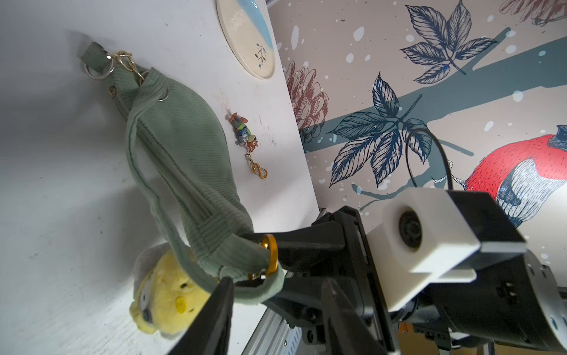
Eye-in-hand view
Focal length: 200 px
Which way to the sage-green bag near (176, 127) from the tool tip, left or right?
Left
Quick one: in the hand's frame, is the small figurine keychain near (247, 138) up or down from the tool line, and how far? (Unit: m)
0.034 meters down
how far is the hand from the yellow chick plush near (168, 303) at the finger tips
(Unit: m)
0.102 meters
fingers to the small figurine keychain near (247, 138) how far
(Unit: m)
0.334 meters
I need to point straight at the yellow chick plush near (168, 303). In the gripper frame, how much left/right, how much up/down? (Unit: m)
0.081 meters left; 0.056 meters down
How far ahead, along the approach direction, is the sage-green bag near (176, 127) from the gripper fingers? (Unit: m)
0.183 meters
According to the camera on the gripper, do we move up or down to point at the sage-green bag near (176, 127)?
Up
